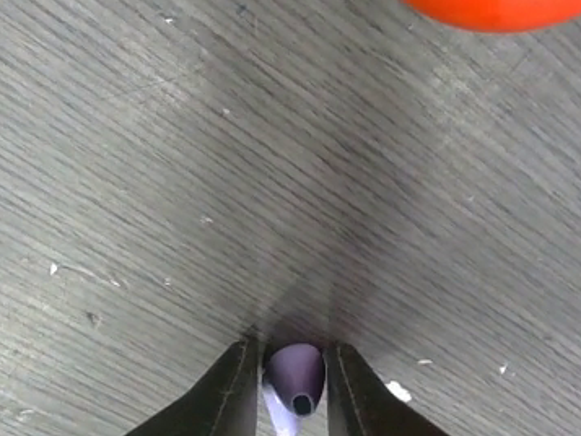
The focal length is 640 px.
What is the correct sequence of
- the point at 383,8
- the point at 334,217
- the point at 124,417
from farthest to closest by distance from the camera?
the point at 124,417, the point at 334,217, the point at 383,8

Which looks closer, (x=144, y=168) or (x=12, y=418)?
(x=144, y=168)

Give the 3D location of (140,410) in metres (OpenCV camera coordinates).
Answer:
(-0.038, 0.049, 0.160)

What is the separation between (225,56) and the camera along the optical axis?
11.1cm

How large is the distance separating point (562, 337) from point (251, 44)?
93mm

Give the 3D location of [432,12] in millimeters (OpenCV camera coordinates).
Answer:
(20, -28, 91)

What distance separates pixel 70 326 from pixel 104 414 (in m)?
0.03

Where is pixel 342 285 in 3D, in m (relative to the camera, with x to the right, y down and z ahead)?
(0.011, 0.015, 0.136)

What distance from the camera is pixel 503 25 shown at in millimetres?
89

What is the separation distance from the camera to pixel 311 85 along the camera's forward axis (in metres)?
0.11

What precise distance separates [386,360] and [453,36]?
0.07 metres

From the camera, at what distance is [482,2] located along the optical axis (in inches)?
3.38

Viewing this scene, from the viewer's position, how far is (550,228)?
126 mm

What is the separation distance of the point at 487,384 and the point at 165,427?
89 mm

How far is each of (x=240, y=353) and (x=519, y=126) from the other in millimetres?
69

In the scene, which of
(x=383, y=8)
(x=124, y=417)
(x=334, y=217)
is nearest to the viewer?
(x=383, y=8)

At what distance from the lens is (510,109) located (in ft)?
0.37

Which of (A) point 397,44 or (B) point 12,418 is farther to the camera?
(B) point 12,418

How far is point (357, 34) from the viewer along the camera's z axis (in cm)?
10.8

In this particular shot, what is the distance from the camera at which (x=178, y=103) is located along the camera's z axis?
0.12m

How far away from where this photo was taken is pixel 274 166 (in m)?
0.12

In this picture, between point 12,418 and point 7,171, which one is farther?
point 12,418
